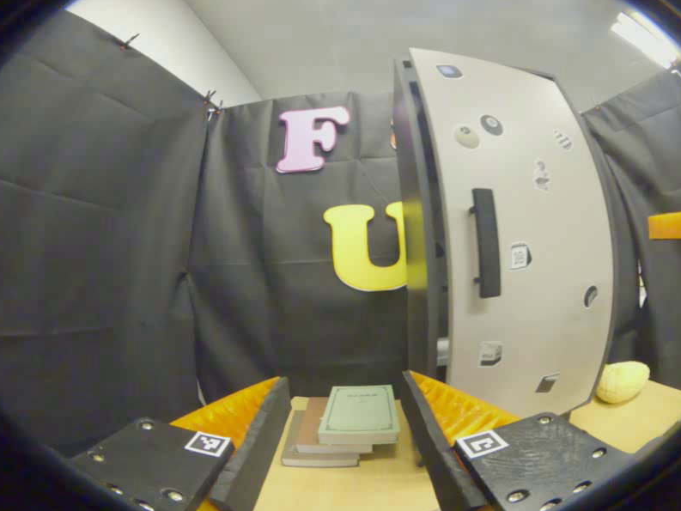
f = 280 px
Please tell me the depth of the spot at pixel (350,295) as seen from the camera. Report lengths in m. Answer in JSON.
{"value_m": 0.91}

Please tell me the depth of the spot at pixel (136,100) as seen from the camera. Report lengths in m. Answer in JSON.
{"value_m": 0.63}

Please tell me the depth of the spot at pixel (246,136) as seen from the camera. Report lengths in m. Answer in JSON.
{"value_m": 1.04}

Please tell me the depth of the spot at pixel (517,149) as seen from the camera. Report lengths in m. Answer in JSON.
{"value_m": 0.37}

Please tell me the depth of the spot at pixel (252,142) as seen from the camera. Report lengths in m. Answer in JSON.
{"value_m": 1.03}

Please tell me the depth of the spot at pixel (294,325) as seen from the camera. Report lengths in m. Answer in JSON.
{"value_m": 0.93}

